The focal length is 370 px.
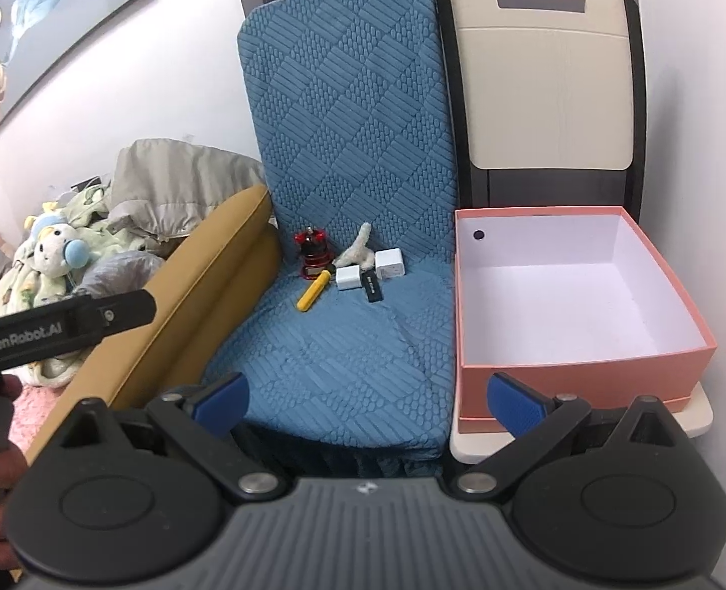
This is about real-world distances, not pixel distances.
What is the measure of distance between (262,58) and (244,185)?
14.78 inches

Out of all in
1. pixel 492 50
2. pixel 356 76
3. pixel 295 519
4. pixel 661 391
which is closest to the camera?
pixel 295 519

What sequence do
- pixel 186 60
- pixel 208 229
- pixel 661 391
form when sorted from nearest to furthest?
pixel 661 391, pixel 208 229, pixel 186 60

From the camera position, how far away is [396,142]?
56.8 centimetres

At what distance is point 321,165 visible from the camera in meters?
0.63

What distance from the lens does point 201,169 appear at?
0.80 meters

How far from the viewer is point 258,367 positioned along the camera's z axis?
53.4cm

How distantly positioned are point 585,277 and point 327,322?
45.2 centimetres

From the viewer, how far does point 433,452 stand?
16.22 inches

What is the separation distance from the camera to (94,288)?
561mm

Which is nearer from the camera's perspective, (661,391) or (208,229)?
(661,391)

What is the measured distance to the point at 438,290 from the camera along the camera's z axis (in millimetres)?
615

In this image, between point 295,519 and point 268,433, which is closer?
point 295,519

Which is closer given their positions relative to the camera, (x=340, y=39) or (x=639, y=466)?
(x=639, y=466)

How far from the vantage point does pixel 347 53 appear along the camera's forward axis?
0.50m

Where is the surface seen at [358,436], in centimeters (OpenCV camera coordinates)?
(-0.6, 17.2, 42.4)

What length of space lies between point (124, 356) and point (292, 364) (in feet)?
0.80

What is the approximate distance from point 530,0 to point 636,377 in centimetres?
53.9

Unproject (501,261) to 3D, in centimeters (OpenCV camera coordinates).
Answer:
(24.4, -5.9, 61.5)

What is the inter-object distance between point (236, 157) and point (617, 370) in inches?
36.30

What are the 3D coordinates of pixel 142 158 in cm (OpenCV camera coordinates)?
(-55.2, -33.7, 75.6)

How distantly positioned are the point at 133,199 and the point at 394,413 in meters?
0.70

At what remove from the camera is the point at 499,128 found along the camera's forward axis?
513 millimetres
